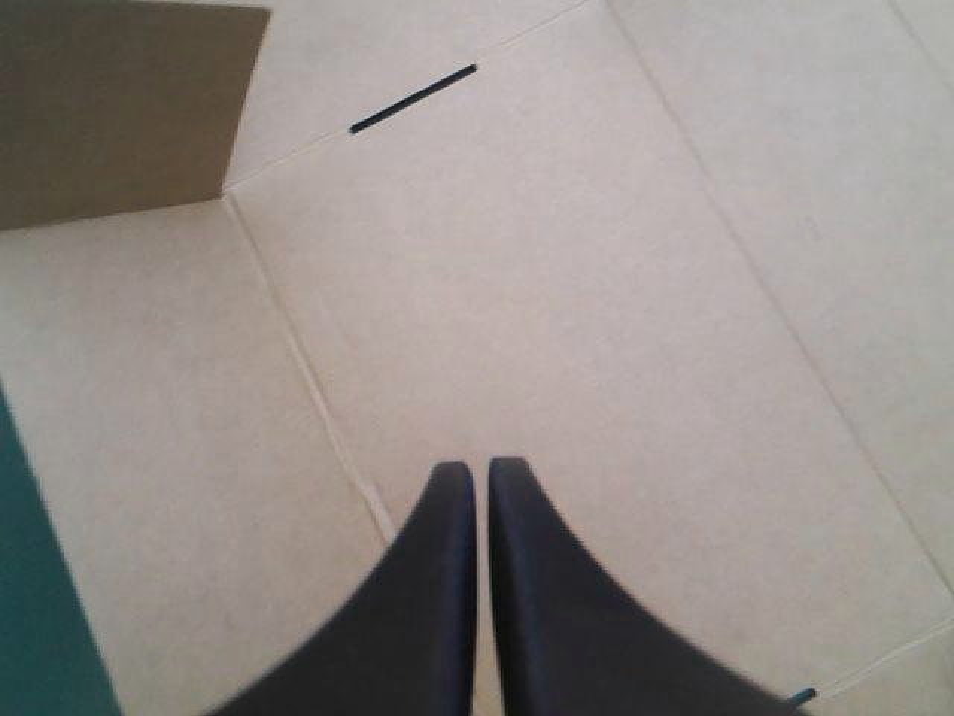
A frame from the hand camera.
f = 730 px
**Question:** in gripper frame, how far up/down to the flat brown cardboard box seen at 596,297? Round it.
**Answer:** down by 0.03 metres

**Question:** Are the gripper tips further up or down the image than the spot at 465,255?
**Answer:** down

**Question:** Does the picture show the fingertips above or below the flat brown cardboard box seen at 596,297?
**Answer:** below

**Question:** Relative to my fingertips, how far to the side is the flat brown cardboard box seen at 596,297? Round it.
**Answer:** right by 0.05 metres

